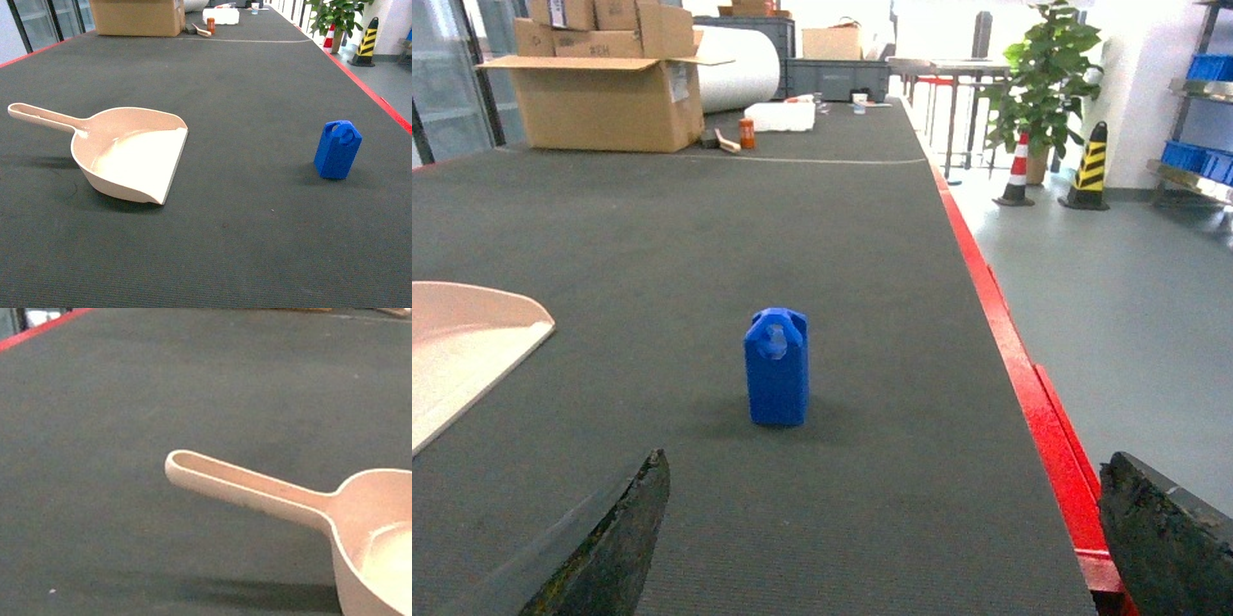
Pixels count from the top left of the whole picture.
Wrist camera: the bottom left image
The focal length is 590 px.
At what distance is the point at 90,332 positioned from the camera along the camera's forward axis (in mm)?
1317

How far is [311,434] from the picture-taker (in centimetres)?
75.4

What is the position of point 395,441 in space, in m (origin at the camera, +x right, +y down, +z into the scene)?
(0.237, -0.029, 0.718)

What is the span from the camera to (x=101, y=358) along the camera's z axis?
1127mm

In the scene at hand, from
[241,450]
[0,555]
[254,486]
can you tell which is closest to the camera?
[254,486]

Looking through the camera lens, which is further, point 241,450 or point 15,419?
point 15,419

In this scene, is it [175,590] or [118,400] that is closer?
[175,590]

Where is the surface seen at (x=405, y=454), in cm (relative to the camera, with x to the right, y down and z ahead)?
(23.9, -1.2, 68.4)

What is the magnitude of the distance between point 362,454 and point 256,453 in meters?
0.13

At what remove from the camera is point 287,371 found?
1.02m

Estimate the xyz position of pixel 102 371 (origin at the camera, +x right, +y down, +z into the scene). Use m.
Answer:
(-0.165, -0.149, 1.045)

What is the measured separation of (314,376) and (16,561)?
63.4 centimetres

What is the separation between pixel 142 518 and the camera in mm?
562

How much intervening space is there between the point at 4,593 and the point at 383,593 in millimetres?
284

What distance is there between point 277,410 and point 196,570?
0.41 m

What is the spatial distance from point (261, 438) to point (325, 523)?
1.135 ft

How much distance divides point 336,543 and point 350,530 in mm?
94

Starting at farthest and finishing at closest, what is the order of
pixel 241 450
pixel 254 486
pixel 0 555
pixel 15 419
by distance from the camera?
pixel 15 419 → pixel 241 450 → pixel 0 555 → pixel 254 486

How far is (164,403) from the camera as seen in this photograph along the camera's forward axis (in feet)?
2.92

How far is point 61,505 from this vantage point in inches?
23.54

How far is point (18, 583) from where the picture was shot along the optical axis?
479 mm

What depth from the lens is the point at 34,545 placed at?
0.53m

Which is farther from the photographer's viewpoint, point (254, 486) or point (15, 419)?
point (15, 419)
